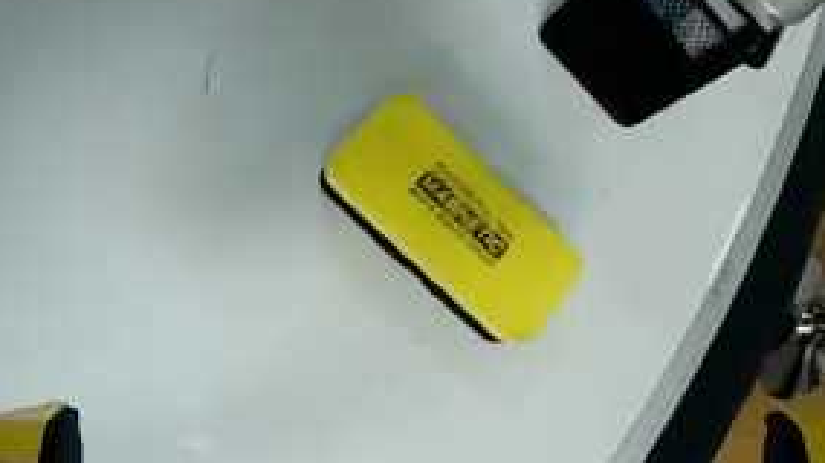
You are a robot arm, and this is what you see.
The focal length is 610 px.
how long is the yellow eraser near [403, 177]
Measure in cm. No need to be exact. 11 cm
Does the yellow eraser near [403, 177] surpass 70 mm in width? no
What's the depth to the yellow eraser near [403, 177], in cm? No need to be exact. 24 cm
